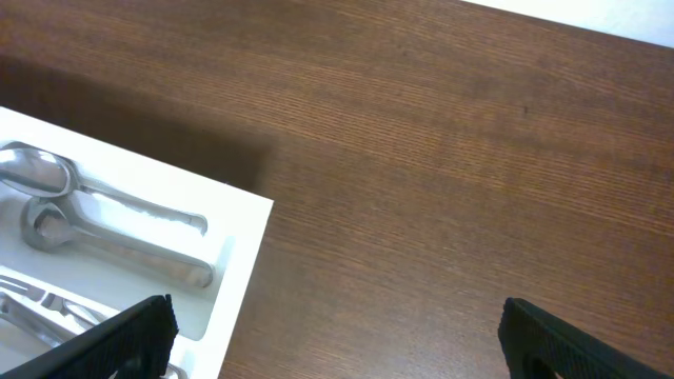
What distance separates the spot at pixel (476,18) from the camera? Answer in a sentence.
=> From the viewpoint of this photo, the spot at pixel (476,18) is 28.9 cm away.
Estimate the camera's range to the spot at pixel (460,250). Answer in a sentence.
=> In camera coordinates, the spot at pixel (460,250) has a depth of 27.9 cm.
Report the depth value at the spot at pixel (655,333). Answer in a sentence.
=> From the viewpoint of this photo, the spot at pixel (655,333) is 26.3 cm away.
The spot at pixel (460,250) from the spot at pixel (629,210), distance? Answer in a sentence.
=> The 3D distance between the spot at pixel (460,250) and the spot at pixel (629,210) comes to 13.6 cm.
